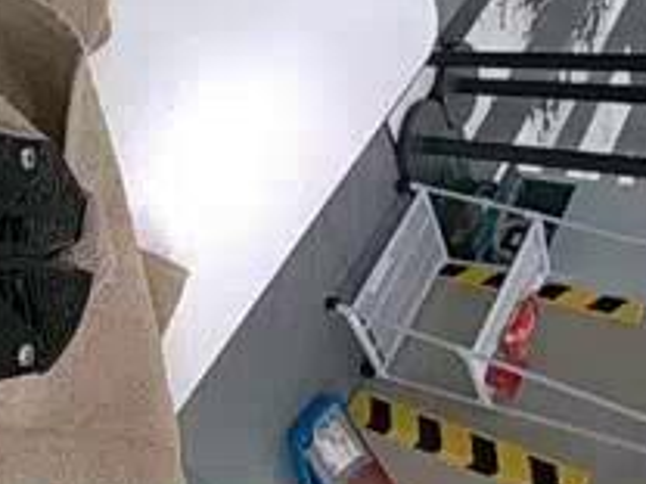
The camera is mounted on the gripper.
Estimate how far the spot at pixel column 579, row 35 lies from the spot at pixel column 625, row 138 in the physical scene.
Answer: Straight line: 1.67 m.
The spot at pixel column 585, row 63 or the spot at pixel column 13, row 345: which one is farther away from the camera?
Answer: the spot at pixel column 585, row 63
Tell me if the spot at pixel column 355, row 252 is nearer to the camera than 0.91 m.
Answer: No
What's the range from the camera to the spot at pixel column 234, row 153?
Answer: The depth is 0.50 m.
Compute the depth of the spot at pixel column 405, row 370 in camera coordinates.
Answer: 2.33 m or so.
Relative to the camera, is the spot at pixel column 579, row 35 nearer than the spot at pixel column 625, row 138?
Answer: Yes
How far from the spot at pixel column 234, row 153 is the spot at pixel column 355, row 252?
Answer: I'd say 1.71 m.
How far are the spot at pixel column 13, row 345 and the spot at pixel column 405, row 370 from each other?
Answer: About 2.22 m apart.
